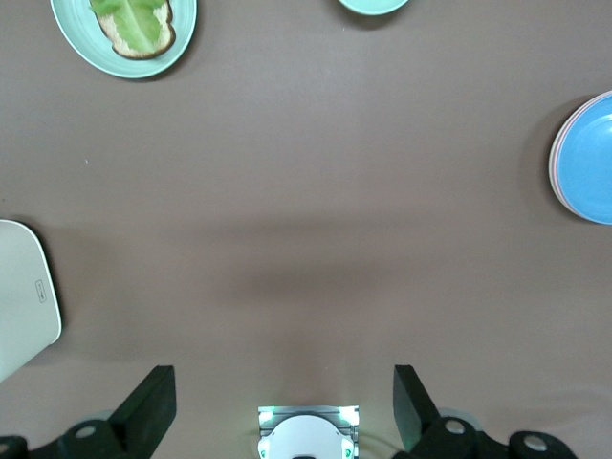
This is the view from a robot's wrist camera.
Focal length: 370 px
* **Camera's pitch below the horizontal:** 74 deg
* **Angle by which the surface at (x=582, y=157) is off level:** 1 deg
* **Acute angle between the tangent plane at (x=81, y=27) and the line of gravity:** 74 deg
